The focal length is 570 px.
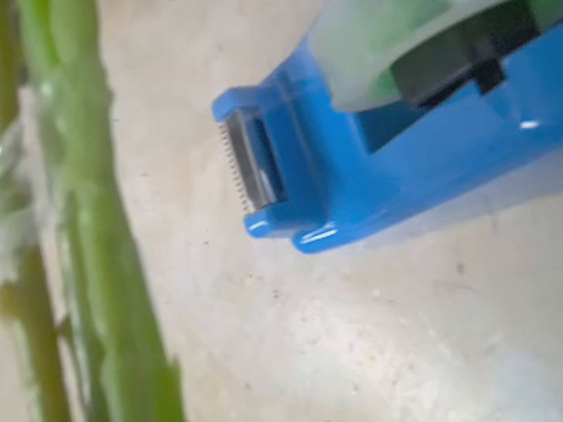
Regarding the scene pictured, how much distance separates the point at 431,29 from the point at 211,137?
0.131 metres

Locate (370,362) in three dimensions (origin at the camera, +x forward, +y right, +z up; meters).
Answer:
(0.177, 0.024, -0.039)

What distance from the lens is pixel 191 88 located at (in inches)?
8.57

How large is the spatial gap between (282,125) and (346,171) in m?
0.020

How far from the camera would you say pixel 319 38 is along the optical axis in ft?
0.347

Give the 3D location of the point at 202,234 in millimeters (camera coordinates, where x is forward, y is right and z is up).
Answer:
(222, -32, -7)

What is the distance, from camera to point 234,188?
20.7 cm

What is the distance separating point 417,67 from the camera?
0.099 meters

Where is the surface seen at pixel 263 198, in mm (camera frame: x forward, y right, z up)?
(140, -5, 4)

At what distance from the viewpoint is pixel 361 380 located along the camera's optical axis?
0.180 m

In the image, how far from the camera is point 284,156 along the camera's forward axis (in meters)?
0.140

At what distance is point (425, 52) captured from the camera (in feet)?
0.318

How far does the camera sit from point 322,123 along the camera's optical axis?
0.134 meters

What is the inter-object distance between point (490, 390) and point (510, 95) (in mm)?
82

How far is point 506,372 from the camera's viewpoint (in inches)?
5.96
